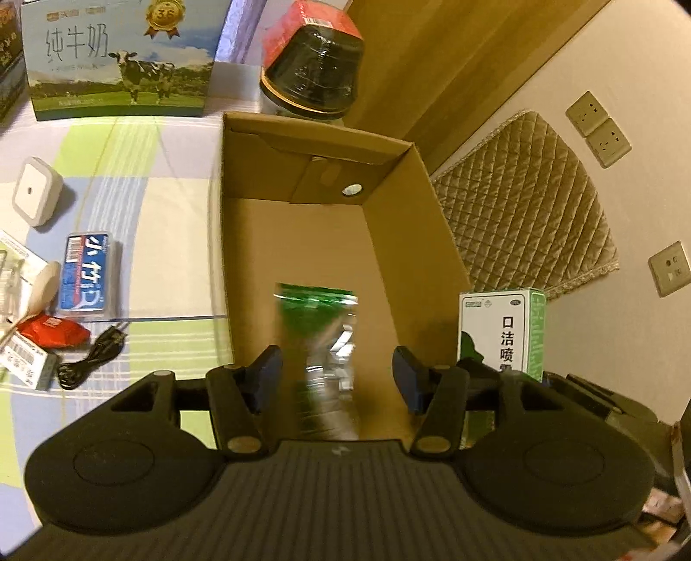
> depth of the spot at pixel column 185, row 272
Roughly 30.2 centimeters.
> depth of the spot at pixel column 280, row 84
Roughly 33.6 centimeters.
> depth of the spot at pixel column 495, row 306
Roughly 18.7 centimeters.
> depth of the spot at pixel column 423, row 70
Roughly 56.0 centimeters.
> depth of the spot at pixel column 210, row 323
Roughly 29.5 centimeters.
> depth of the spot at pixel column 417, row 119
Roughly 70.6 centimeters.
